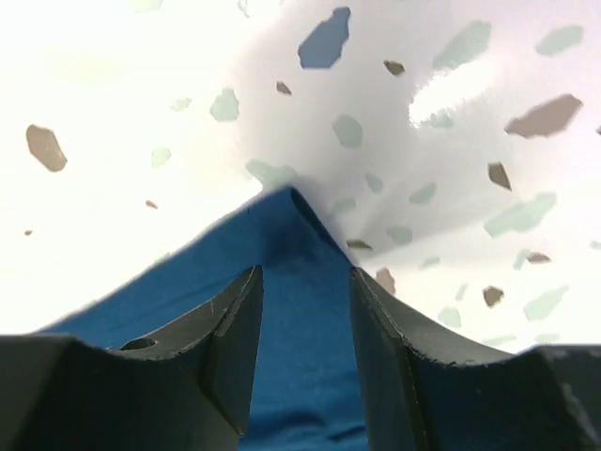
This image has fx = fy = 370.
Estimate the distance between the camera and point (234, 363).
a) 0.172 meters b) 0.093 meters c) 0.027 meters d) 0.050 meters
b
Camera-to-point (54, 252) range?
a) 0.472 meters b) 0.101 meters c) 0.169 meters d) 0.282 meters
c
What distance is point (355, 318) from the camera at?
a) 0.580 meters b) 0.350 meters c) 0.128 meters d) 0.212 meters
c
Please report the distance between the lens and point (536, 75).
a) 0.049 meters b) 0.162 meters c) 0.108 meters d) 0.073 meters
c
In terms of depth, which comes first from the camera: point (393, 357) or point (58, 248)?
a) point (58, 248) b) point (393, 357)
b
From this vantage point, how far off is point (369, 253)?
a) 0.273 meters b) 0.862 meters c) 0.154 meters d) 0.486 meters
c
